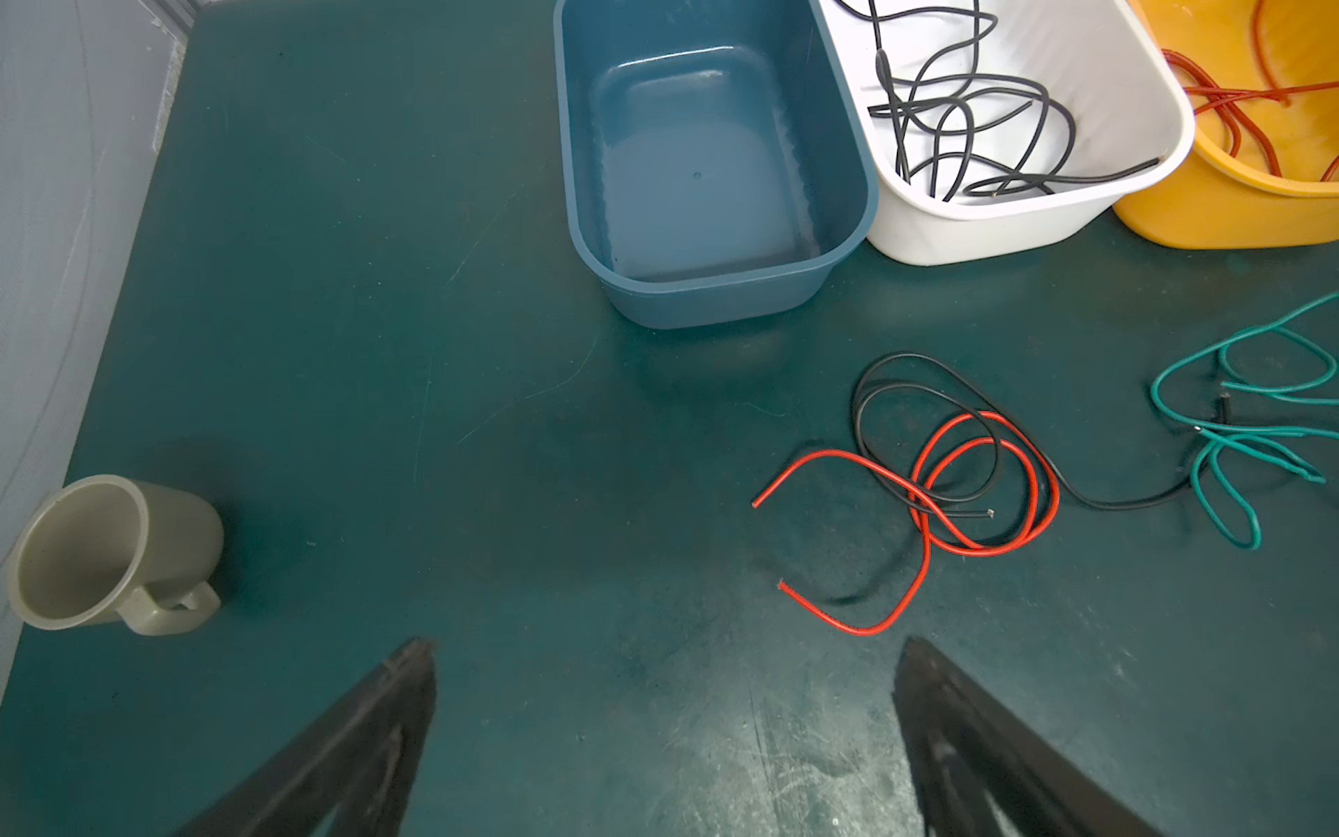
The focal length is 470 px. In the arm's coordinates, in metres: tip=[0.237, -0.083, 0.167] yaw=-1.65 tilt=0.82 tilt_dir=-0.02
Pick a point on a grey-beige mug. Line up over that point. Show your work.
Grey-beige mug: at (118, 547)
Where the gripper would land: (674, 622)
Error right in the image ≈ -0.306 m
Error up in the image ≈ 0.038 m
Image right, in the arm's axes = (cos(yaw), sin(yaw)) = (cos(-1.65), sin(-1.65)) = (-0.079, -0.997)
Image up, in the arm's axes = (-sin(yaw), cos(yaw)) = (0.997, -0.079)
Move = error right × image right + error up × image up = -0.306 × (-0.079, -0.997) + 0.038 × (0.997, -0.079) = (0.062, 0.302) m
New position = tip + move = (0.237, -0.083) + (0.062, 0.302) = (0.299, 0.219) m
Distance to move = √(0.062² + 0.302²) = 0.308 m
Lined up before the move (within 0.02 m)? 0.308 ≥ 0.02, so no
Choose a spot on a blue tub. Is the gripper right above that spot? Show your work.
Blue tub: at (718, 167)
Where the gripper would land: (674, 622)
Error right in the image ≈ 0.037 m
Error up in the image ≈ 0.276 m
Image right, in the arm's axes = (cos(yaw), sin(yaw)) = (cos(-1.65), sin(-1.65)) = (-0.079, -0.997)
Image up, in the arm's axes = (-sin(yaw), cos(yaw)) = (0.997, -0.079)
Move = error right × image right + error up × image up = 0.037 × (-0.079, -0.997) + 0.276 × (0.997, -0.079) = (0.272, -0.059) m
New position = tip + move = (0.237, -0.083) + (0.272, -0.059) = (0.509, -0.142) m
Distance to move = √(0.272² + (-0.059)²) = 0.278 m
Lined up (within 0.02 m)? 0.278 ≥ 0.02, so no
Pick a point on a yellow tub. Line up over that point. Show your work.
Yellow tub: at (1183, 210)
Where the gripper would land: (674, 622)
Error right in the image ≈ 0.294 m
Error up in the image ≈ 0.200 m
Image right, in the arm's axes = (cos(yaw), sin(yaw)) = (cos(-1.65), sin(-1.65)) = (-0.079, -0.997)
Image up, in the arm's axes = (-sin(yaw), cos(yaw)) = (0.997, -0.079)
Move = error right × image right + error up × image up = 0.294 × (-0.079, -0.997) + 0.200 × (0.997, -0.079) = (0.176, -0.309) m
New position = tip + move = (0.237, -0.083) + (0.176, -0.309) = (0.413, -0.392) m
Distance to move = √(0.176² + (-0.309)²) = 0.356 m
Lined up before the move (within 0.02 m)? 0.356 ≥ 0.02, so no
